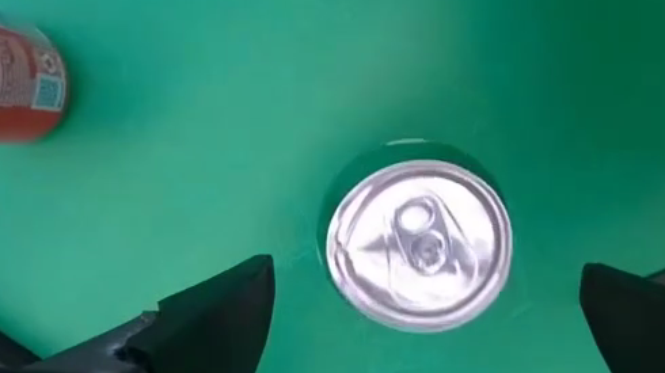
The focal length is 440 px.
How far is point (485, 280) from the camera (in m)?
0.132
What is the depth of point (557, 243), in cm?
26.2
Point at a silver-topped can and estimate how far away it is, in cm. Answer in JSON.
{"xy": [414, 221], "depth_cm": 12.7}
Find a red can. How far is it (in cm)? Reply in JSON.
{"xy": [4, 63], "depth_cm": 18.5}
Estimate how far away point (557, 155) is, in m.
0.255
